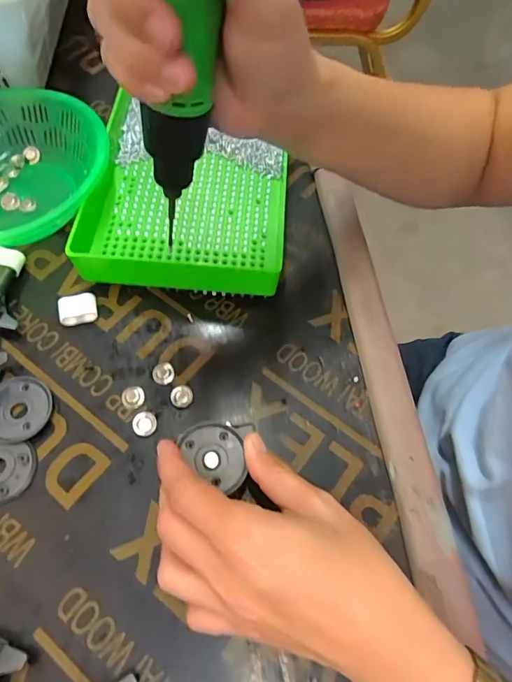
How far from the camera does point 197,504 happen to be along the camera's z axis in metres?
0.22

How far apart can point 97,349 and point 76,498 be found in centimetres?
10.0

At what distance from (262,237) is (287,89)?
0.16 m

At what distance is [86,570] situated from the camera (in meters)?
0.26

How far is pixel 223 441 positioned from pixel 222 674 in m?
0.12

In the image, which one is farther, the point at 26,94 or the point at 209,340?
the point at 26,94

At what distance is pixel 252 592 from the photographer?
0.20m

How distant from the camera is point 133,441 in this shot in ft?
0.97

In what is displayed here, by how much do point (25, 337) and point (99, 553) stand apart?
156 mm

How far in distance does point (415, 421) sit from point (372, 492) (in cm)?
5.2

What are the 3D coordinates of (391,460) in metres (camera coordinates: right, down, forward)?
(0.084, 0.074, 0.289)

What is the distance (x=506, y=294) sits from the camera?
1.31 m

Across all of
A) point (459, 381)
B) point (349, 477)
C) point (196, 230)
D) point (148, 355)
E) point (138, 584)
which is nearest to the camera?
point (138, 584)

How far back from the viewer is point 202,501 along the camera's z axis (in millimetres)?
219

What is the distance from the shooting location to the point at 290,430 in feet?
1.00

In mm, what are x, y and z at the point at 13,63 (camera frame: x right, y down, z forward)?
(-200, -228, 381)

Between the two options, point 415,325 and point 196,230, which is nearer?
point 196,230

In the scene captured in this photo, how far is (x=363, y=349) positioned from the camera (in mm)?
329

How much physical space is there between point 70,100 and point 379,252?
123.8 centimetres

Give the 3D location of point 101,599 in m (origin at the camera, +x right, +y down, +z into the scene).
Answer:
(-0.085, 0.142, 0.255)

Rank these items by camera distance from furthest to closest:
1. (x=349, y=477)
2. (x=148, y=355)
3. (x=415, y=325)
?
(x=415, y=325) → (x=148, y=355) → (x=349, y=477)

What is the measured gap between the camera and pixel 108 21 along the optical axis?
0.568 feet

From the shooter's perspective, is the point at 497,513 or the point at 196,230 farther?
the point at 196,230
